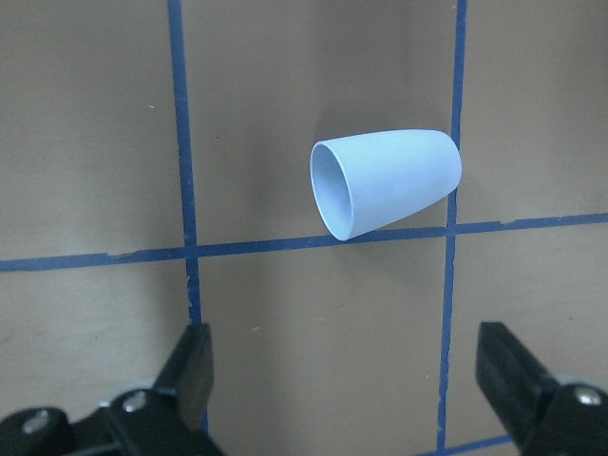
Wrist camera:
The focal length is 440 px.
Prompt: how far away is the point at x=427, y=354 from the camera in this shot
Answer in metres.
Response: approx. 0.445 metres

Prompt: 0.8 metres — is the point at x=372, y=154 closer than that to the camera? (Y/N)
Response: Y

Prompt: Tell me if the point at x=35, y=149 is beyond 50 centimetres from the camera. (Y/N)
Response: N

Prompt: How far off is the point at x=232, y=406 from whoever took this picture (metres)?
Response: approx. 0.403 metres

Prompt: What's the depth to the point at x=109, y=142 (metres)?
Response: approx. 0.338 metres

